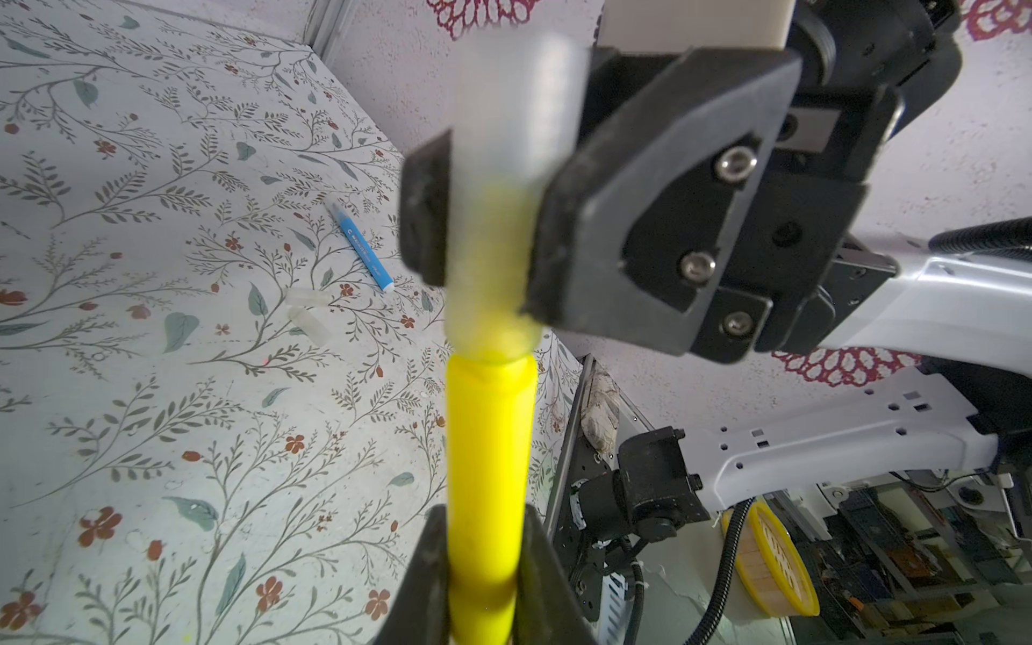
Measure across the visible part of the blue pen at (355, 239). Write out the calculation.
Physical span ≈ 12.9 cm
Opposite edges: (328, 198), (389, 288)
Span in pixels = √((389 - 328)² + (288 - 198)²) = 109 px
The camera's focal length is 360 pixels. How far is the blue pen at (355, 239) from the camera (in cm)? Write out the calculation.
Depth = focal length · physical span / span in pixels = 360 · 12.9 / 109 = 42.6 cm
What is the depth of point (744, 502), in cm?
33.6
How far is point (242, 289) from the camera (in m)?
0.303
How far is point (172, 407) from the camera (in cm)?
23.2
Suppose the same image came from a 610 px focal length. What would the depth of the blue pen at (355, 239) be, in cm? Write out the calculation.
Depth = focal length · physical span / span in pixels = 610 · 12.9 / 109 = 72.2 cm
